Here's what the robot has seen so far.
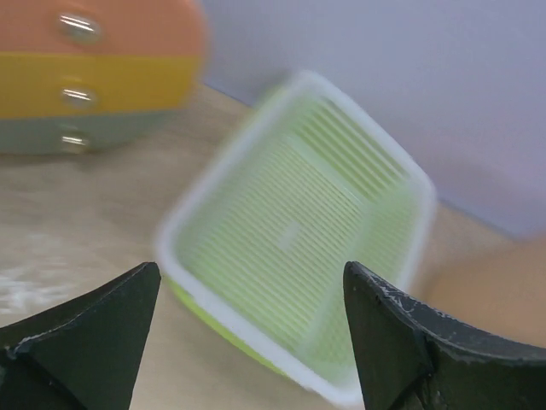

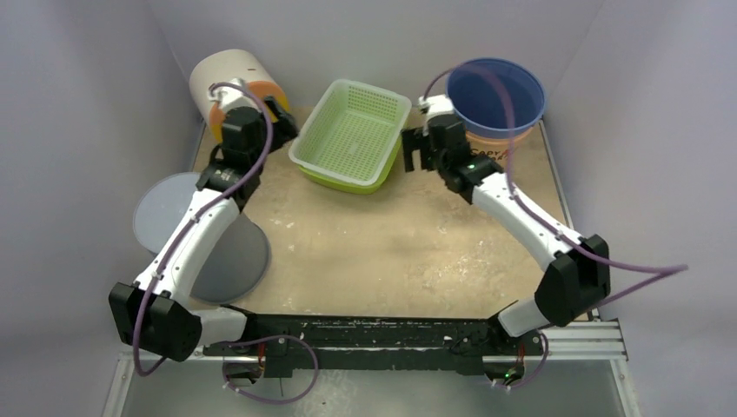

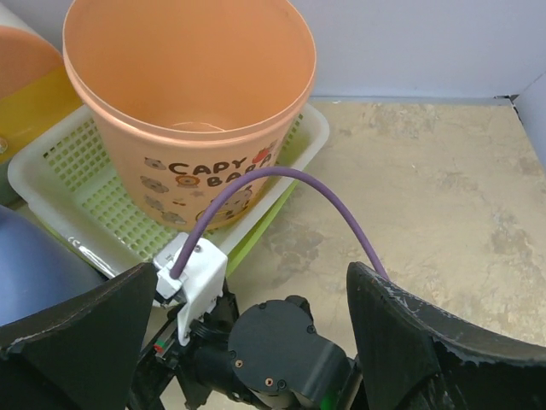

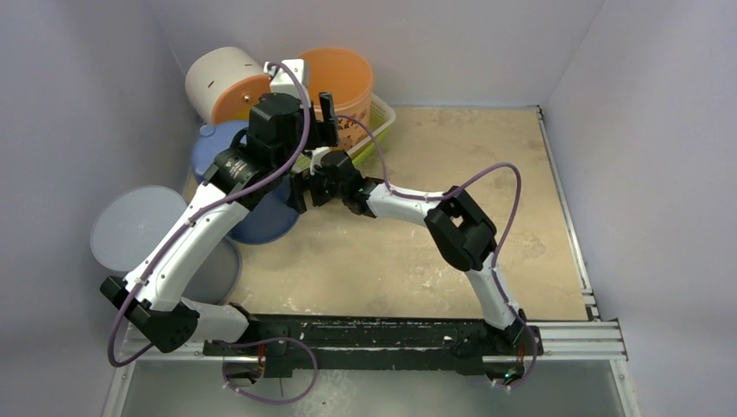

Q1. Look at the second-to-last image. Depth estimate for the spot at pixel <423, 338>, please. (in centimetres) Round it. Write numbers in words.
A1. eight centimetres

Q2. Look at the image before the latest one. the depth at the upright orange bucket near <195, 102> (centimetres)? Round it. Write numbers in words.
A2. fifty-two centimetres

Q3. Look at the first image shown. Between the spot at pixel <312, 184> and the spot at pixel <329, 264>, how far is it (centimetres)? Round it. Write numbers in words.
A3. twelve centimetres

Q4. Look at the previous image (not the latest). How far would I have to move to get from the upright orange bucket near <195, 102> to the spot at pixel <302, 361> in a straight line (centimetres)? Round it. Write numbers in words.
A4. forty-one centimetres

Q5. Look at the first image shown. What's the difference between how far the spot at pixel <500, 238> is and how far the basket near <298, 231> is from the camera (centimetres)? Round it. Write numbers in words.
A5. twenty-four centimetres

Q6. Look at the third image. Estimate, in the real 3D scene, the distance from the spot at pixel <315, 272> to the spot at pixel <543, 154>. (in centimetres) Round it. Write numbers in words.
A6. fifty-eight centimetres

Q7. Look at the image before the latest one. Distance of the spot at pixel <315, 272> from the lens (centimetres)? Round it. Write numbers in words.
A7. fifty-four centimetres

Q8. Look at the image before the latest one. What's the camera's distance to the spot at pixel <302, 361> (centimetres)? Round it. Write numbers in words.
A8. twenty-one centimetres

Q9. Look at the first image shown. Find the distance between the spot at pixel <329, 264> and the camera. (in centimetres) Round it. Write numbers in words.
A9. fifty-two centimetres

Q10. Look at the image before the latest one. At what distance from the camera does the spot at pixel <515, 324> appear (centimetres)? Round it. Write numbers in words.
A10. fifty-seven centimetres

